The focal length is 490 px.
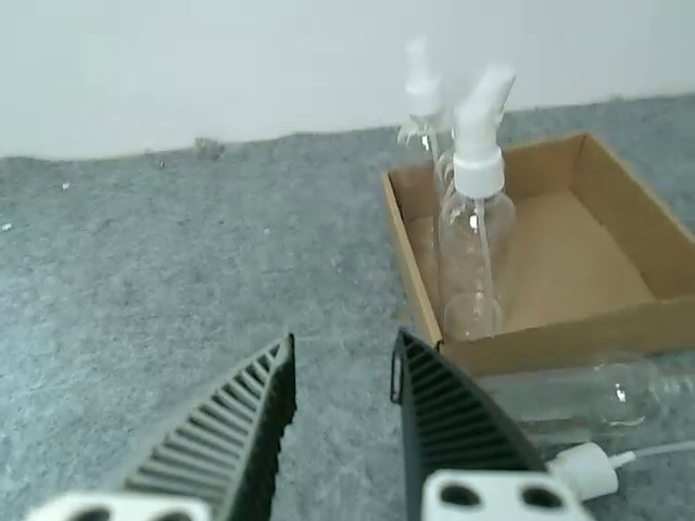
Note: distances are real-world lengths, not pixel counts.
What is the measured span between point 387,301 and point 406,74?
24.4cm

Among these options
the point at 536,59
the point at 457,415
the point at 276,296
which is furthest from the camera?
the point at 536,59

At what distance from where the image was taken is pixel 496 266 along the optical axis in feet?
0.868

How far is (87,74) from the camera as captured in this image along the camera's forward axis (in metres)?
0.471

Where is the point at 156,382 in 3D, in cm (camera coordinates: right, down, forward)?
(-11.1, 7.1, 29.1)

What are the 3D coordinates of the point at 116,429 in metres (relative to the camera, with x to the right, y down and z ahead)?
(-0.128, 0.094, 0.277)

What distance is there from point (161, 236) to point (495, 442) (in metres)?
0.338

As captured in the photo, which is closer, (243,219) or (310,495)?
(310,495)

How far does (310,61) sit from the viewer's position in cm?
44.6

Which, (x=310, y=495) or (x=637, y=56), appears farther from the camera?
(x=637, y=56)

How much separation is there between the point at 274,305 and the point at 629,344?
0.201 meters

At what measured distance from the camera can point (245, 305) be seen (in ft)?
1.041

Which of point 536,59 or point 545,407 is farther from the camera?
point 536,59

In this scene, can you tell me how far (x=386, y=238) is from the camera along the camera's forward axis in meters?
0.335

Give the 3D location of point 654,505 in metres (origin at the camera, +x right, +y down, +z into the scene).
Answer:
(0.135, 0.106, 0.212)

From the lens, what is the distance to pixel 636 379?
9.72 inches

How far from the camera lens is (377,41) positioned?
42.5cm

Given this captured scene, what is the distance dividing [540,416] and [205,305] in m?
0.210

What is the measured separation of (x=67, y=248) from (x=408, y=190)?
268mm

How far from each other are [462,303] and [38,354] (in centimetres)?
27.2

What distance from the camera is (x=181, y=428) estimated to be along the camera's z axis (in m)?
0.090

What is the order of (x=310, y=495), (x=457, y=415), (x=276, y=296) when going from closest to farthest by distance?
1. (x=457, y=415)
2. (x=310, y=495)
3. (x=276, y=296)

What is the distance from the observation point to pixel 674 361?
250 millimetres
